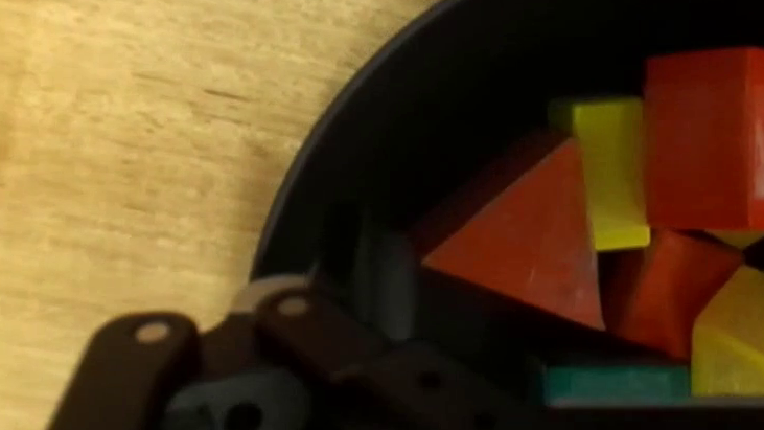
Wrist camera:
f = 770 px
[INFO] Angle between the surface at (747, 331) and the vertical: 19 deg
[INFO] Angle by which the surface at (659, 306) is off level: 3 deg
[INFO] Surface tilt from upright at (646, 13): 26 deg
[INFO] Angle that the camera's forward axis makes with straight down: 10 deg
